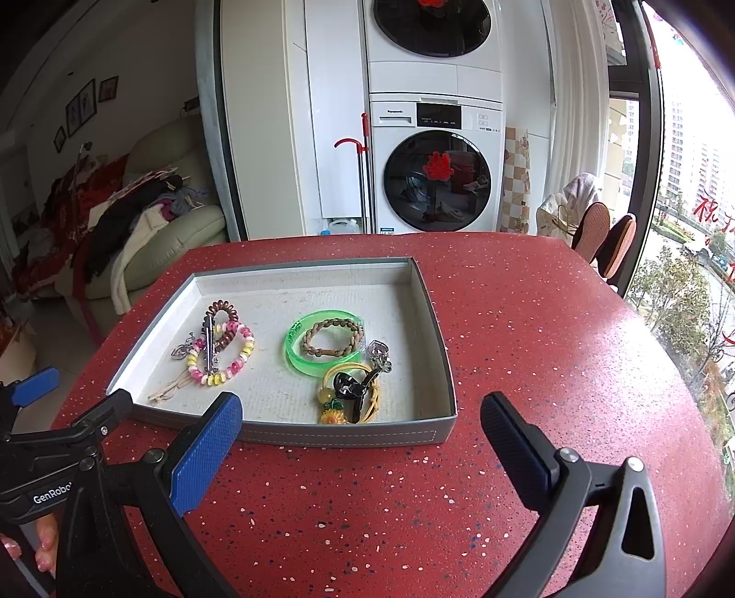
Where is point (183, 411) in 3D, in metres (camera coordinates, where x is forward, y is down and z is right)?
(0.200, 0.084, -0.153)

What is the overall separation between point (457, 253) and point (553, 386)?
0.838ft

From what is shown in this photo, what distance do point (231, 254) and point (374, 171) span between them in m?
0.884

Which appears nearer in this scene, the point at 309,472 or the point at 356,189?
the point at 309,472

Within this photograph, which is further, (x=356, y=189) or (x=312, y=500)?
(x=356, y=189)

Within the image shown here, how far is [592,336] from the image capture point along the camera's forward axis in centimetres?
24.0

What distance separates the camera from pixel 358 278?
13.11 inches

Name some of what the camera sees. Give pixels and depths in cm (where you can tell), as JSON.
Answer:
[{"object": "green bangle", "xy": [317, 364]}, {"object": "grey tray", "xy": [349, 434], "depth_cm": 16.3}]

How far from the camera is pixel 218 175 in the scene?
0.945 m

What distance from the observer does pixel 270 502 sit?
0.147m

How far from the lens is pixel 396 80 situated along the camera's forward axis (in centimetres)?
86.9

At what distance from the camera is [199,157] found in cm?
112.8

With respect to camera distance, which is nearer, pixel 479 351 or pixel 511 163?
pixel 479 351

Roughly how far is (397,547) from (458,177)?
1.298m

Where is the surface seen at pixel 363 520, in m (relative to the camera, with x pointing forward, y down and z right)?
(0.138, 0.125, 0.002)

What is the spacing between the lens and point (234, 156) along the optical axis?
887 mm

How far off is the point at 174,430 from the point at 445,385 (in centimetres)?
22.0

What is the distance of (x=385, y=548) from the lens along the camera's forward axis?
0.122 meters
